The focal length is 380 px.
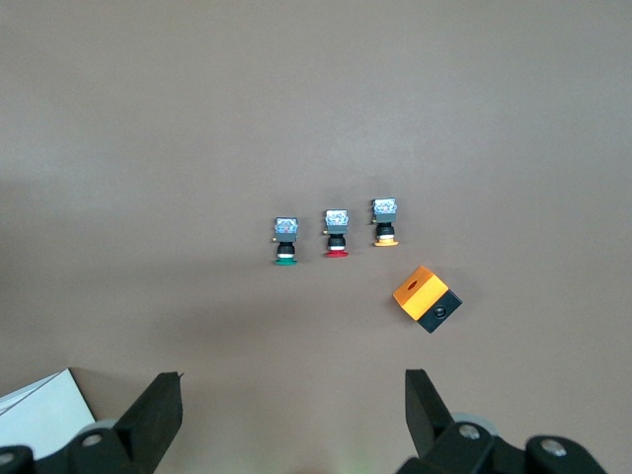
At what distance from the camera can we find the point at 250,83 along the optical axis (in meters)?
0.615

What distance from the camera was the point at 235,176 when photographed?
635 mm

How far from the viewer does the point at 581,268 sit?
65.4cm

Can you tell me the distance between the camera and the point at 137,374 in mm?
676

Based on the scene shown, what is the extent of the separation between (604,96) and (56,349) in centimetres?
102.5

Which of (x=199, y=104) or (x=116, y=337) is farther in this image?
(x=116, y=337)

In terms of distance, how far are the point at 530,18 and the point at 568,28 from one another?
6.3cm

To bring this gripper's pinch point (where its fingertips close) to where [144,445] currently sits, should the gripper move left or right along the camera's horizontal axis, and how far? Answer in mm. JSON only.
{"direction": "left", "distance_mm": 44}

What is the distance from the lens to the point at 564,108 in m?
0.620

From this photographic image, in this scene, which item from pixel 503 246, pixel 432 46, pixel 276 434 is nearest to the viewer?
pixel 432 46

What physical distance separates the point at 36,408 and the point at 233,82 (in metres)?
0.589

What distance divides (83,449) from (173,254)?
22.91 inches

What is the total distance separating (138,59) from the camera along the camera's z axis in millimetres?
610

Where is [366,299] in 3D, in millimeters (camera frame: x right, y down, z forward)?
(84, 106, 662)

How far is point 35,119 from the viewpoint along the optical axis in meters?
0.621

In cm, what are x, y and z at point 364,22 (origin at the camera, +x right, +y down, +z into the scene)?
(7.4, -34.3, 60.2)

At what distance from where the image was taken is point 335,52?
609mm

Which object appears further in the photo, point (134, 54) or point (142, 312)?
point (142, 312)

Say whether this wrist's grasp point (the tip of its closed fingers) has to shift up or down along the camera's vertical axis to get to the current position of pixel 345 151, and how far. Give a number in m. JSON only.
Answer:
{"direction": "up", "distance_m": 0.203}

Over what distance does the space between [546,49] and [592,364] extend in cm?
54.9

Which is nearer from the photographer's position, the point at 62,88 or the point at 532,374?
the point at 62,88

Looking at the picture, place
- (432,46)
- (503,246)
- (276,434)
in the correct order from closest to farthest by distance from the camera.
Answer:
(432,46), (503,246), (276,434)

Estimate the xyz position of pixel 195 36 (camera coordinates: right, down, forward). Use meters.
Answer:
(-0.196, -0.323, 0.605)

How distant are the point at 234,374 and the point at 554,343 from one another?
0.571 m

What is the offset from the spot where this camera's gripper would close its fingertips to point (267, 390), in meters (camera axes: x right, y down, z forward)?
(-0.081, 0.212, 0.518)

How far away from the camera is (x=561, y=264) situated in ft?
2.143

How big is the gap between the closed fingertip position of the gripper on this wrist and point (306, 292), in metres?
0.498
